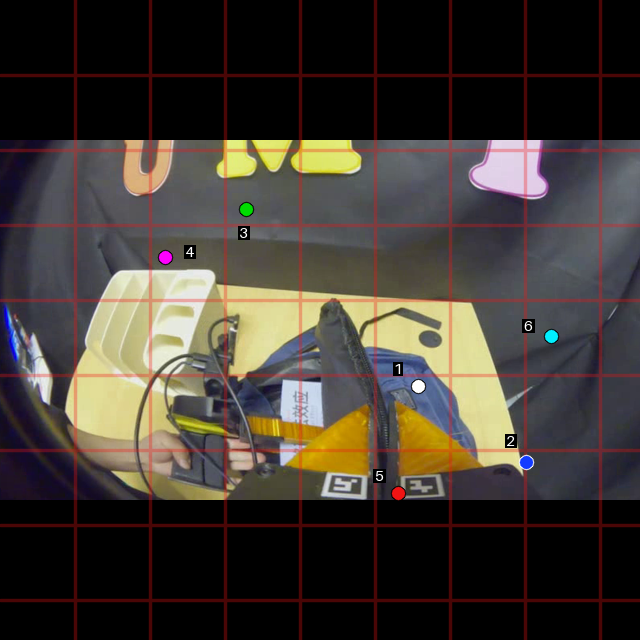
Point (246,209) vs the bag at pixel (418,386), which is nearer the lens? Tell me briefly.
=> Pretty sure it's the bag at pixel (418,386).
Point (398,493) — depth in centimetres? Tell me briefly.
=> 6.2 centimetres.
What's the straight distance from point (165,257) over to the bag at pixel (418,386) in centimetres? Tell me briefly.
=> ~87.5 centimetres
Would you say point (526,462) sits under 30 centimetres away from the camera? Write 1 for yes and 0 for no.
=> 0
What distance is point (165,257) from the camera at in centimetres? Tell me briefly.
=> Point (165,257) sits about 77.3 centimetres away.
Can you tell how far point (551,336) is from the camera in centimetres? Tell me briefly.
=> It's roughly 55.2 centimetres from the lens.
